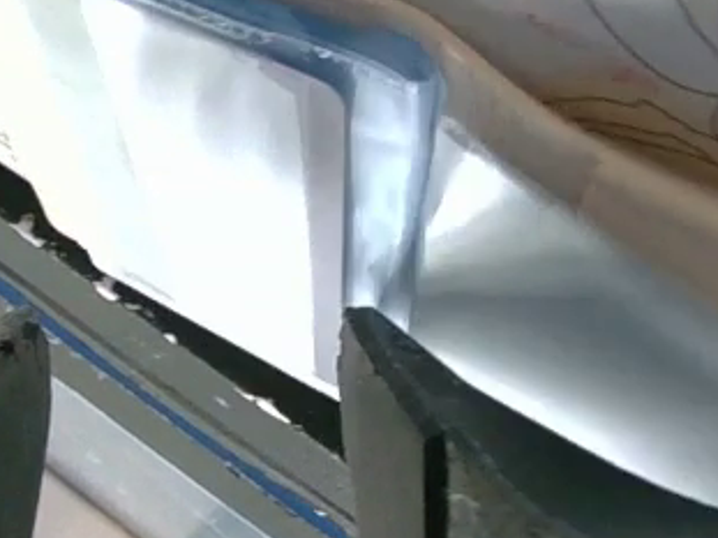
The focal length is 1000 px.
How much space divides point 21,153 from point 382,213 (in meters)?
0.090

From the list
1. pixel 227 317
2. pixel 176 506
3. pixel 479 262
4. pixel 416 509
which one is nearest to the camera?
pixel 416 509

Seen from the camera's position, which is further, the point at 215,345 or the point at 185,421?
the point at 185,421

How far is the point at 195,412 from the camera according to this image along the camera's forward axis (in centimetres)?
28.8

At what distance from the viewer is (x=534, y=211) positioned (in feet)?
0.355

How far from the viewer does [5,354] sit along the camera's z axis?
0.114 m

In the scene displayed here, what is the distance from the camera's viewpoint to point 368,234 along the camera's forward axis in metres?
0.129

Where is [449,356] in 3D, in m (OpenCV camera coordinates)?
(0.011, 0.012, 0.140)

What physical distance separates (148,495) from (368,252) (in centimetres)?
35.2

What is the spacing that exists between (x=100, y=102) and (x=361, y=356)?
5.4cm

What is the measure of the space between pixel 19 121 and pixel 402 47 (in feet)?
0.304

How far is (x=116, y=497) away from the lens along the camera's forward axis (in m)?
0.533

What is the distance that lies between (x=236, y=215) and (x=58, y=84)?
0.034 meters

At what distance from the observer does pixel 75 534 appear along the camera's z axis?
0.600 meters

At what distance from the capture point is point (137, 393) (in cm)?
30.2

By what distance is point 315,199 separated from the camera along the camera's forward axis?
0.129m

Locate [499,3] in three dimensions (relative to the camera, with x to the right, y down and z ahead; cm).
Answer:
(1.3, -2.6, 10.0)

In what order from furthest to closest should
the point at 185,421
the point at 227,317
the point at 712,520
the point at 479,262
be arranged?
the point at 185,421, the point at 227,317, the point at 479,262, the point at 712,520

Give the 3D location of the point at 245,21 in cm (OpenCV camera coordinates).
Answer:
(-1.3, -2.7, 10.8)

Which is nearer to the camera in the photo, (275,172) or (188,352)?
(275,172)

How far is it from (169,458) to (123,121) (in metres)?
0.229

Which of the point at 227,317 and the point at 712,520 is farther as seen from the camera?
the point at 227,317

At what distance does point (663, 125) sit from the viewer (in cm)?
10.2
